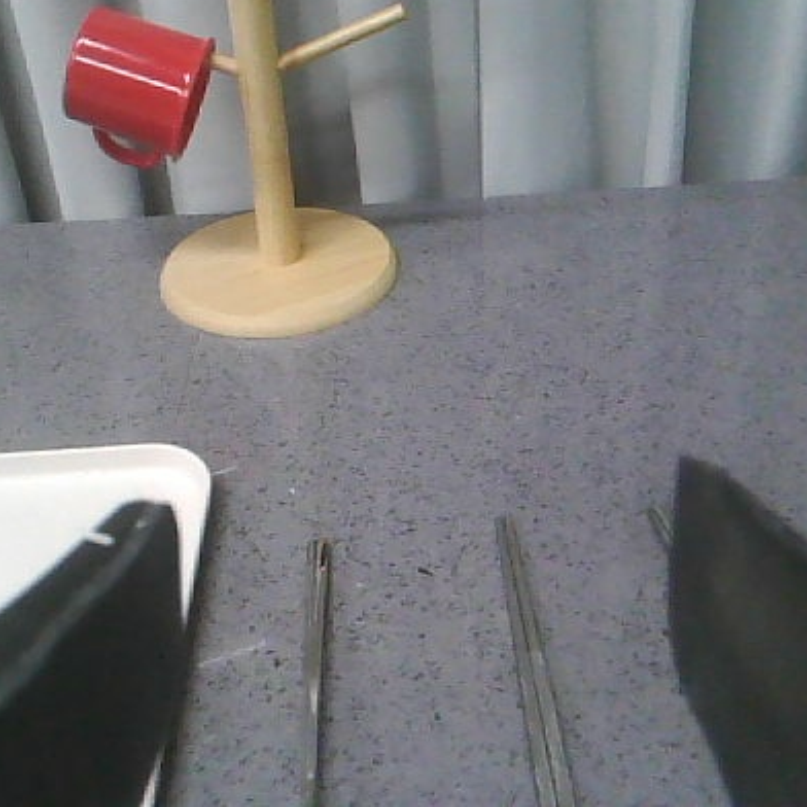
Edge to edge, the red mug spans 71 millimetres.
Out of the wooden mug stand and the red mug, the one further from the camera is the wooden mug stand.
